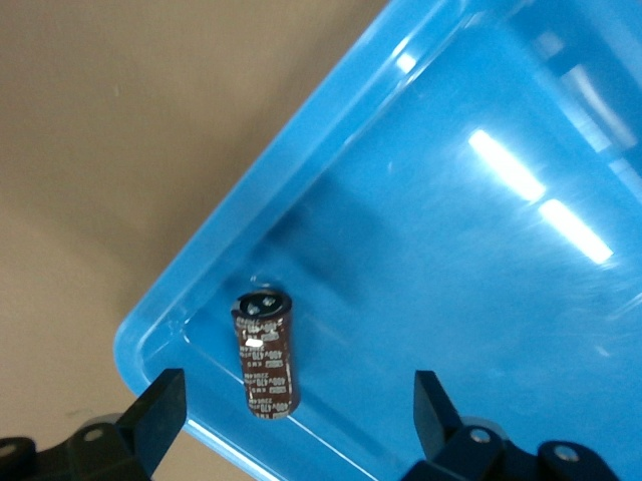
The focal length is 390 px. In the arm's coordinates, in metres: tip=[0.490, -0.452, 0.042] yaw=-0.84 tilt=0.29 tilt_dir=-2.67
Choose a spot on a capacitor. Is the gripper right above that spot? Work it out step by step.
Capacitor: at (265, 350)
Where the gripper would land: (311, 329)
Error right in the image ~ -0.021 m
Error up in the image ~ 0.000 m
Image right, in the arm's axes = (cos(yaw), sin(yaw)) = (cos(-0.84), sin(-0.84)) = (0.667, -0.745)
Image up, in the arm's axes = (-sin(yaw), cos(yaw)) = (0.745, 0.667)
Move = error right * image right + error up * image up = -0.021 * (0.667, -0.745) + 0.000 * (0.745, 0.667) = (-0.014, 0.016) m
New position = tip + move = (0.490, -0.452) + (-0.014, 0.016) = (0.476, -0.436) m
Length of the move = sqrt((-0.014)**2 + 0.016**2) = 0.021 m
Lined up (within 0.02 m)? 0.021 >= 0.02, so no
